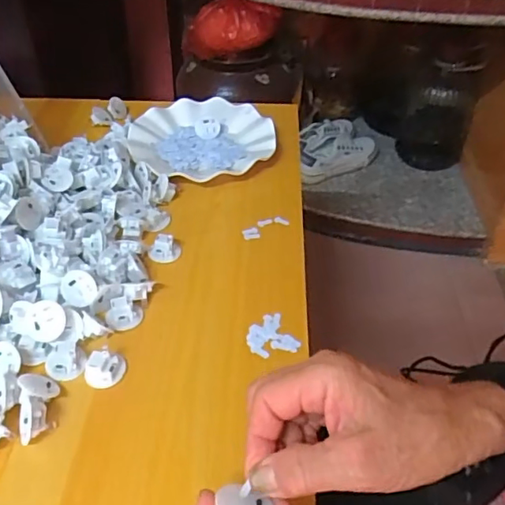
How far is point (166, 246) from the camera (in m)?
0.522
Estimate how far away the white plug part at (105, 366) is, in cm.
42.8
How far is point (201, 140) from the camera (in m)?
0.669
